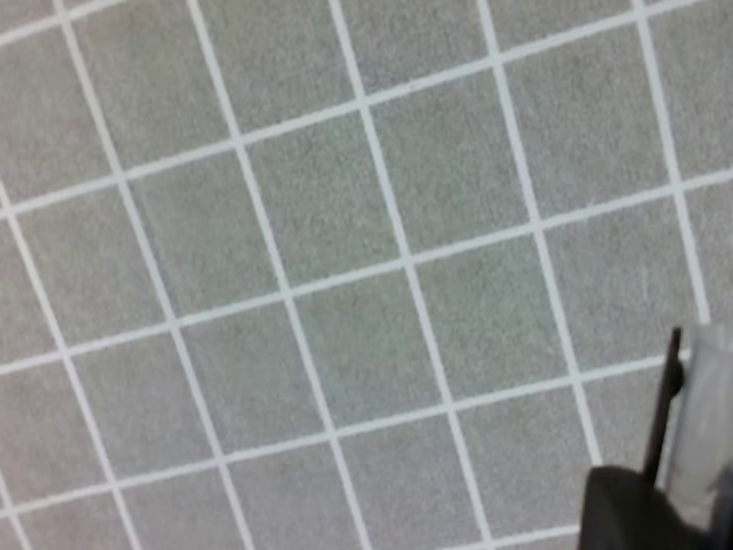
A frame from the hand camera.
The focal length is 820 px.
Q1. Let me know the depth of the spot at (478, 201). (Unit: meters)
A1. ~0.243 m

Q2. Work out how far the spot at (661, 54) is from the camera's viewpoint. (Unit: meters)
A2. ~0.230 m

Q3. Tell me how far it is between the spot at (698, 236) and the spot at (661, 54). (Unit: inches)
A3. ~2.0 in

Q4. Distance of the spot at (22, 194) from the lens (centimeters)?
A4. ~25.8 cm

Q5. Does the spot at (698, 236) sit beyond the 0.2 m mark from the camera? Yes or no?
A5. Yes

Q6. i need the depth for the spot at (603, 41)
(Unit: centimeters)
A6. ~23.1 cm

